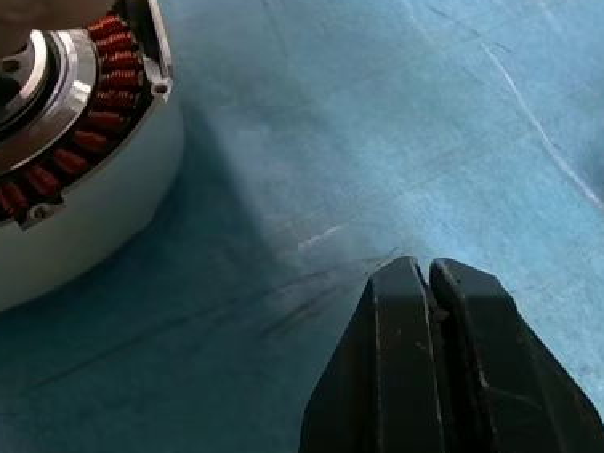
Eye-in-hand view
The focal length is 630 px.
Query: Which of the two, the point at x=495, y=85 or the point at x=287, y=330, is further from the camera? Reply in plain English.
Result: The farther one is the point at x=495, y=85.
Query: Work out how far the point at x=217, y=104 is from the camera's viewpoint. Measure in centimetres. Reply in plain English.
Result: Depth: 17.2 cm.
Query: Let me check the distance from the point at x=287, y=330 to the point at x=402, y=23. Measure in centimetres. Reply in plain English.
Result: Somewhere around 11.0 cm.
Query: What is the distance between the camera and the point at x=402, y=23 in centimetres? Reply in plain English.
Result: Roughly 19.5 cm from the viewpoint.
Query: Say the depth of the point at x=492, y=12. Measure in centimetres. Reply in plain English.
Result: The depth is 20.0 cm.
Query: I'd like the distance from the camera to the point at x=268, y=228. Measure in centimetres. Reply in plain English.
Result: The point at x=268, y=228 sits about 15.1 cm away.
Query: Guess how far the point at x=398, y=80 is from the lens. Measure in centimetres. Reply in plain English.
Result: 18.0 cm from the camera.
